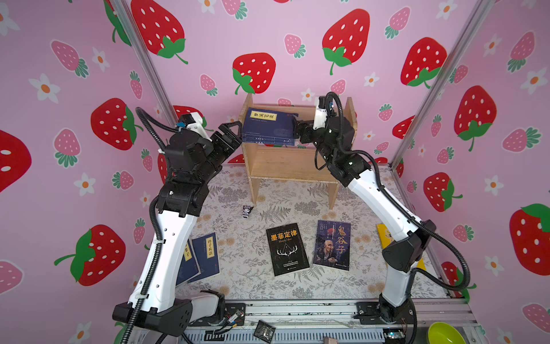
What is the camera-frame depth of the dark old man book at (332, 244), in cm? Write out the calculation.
Physical span ≈ 20.8 cm
Opposite edges: (330, 267), (335, 220)
Apparent span = √((335 - 330)² + (267 - 220)²) = 47 px
Focal length ≈ 210 px
Distance = focal length · physical span / apparent span = 210 · 20.8 / 47 = 92.9 cm
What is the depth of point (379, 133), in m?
1.125
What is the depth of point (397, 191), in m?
1.128
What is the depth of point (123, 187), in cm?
72.7
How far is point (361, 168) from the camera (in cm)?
54.1
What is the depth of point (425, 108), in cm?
97.4
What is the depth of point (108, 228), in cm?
66.0
